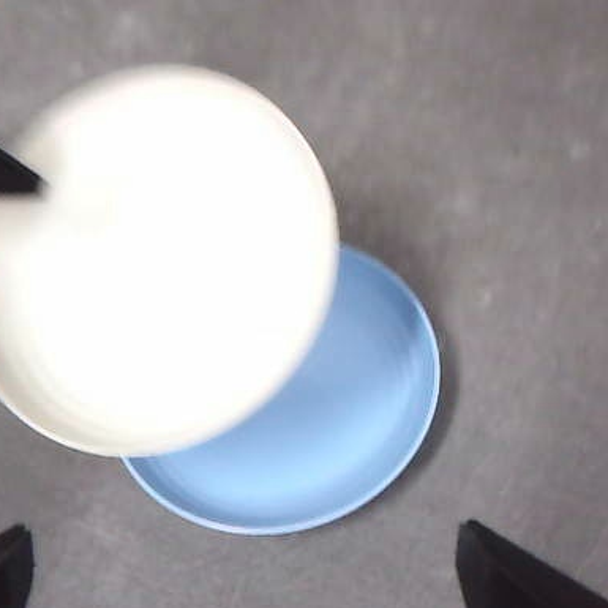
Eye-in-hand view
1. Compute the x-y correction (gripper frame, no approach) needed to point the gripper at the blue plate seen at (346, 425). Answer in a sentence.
Go 0.060m to the right and 0.107m down.
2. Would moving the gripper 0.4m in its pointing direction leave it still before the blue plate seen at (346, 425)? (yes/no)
No.
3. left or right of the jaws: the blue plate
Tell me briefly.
From what I can see, right.
